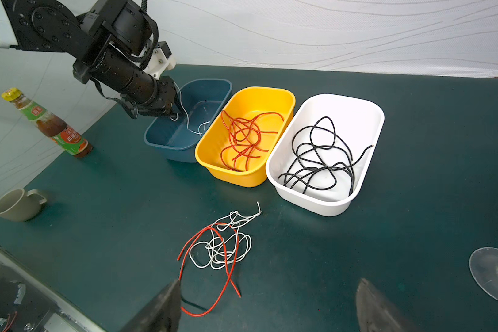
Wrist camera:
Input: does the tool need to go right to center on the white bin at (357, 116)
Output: yes
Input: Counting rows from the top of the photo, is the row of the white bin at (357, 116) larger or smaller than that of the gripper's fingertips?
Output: smaller
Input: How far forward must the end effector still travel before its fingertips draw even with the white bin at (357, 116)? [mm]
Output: 399 mm
